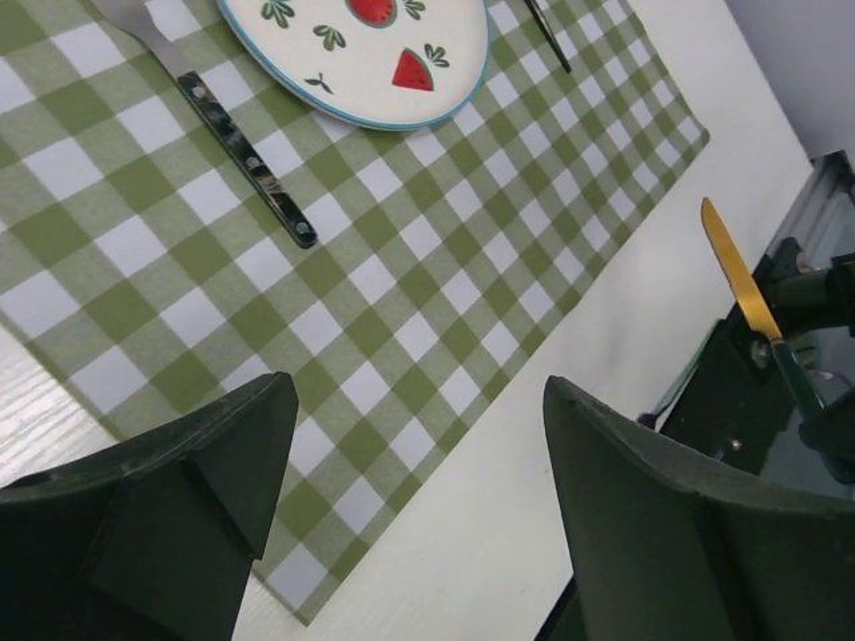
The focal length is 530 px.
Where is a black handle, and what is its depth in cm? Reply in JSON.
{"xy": [194, 87], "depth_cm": 29.0}
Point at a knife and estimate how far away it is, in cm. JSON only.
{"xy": [755, 310], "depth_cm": 31.6}
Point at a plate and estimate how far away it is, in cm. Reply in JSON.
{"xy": [393, 66], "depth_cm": 36.3}
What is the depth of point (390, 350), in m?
0.337
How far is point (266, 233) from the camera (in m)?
0.308
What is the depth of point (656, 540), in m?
0.072
